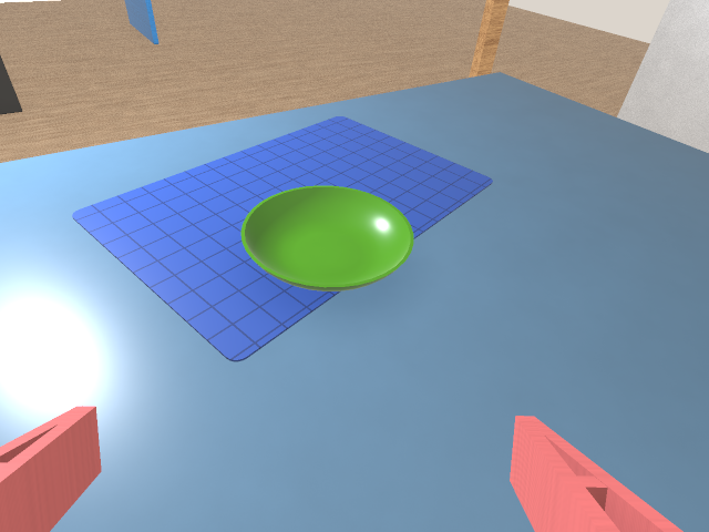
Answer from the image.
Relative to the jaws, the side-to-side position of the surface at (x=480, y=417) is 91 mm right.
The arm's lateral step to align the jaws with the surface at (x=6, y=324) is 239 mm left.
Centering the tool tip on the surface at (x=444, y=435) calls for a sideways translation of 66 mm right.
